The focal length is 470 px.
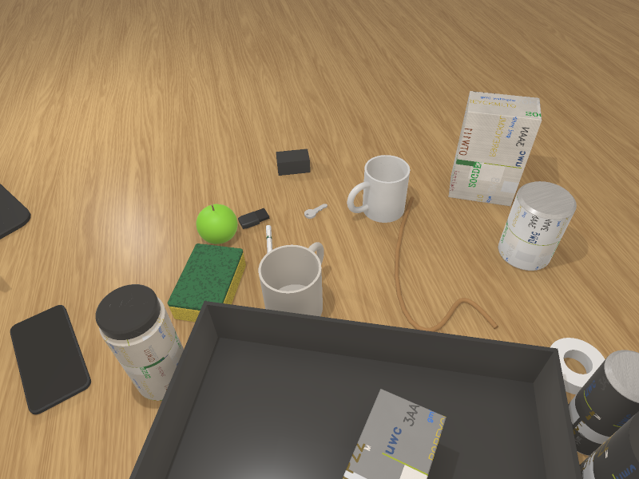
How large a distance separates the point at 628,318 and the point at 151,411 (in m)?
0.612

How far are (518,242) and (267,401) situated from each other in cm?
39.4

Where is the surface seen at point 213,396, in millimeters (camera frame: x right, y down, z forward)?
(-125, 185, 556)

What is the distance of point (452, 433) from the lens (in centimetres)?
51.8

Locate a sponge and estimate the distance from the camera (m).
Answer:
(207, 279), 0.634 m

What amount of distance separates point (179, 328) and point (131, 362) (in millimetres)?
139

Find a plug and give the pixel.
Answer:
(253, 218)

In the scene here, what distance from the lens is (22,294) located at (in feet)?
2.202

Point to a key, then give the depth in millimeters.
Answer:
[314, 211], 768 millimeters

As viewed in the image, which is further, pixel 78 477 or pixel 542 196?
pixel 542 196

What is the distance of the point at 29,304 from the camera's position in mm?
659

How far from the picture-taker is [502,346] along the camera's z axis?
0.513 m

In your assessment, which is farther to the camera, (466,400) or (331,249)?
(331,249)

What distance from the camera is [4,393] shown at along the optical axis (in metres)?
0.569

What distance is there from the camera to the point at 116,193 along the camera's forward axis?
81.9 cm

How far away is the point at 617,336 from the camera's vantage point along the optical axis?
599 millimetres

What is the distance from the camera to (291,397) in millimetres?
552

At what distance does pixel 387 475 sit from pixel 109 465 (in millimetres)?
302

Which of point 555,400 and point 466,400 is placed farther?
point 466,400

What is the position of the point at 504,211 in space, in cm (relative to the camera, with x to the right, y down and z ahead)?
(29.9, -4.4, 76.1)
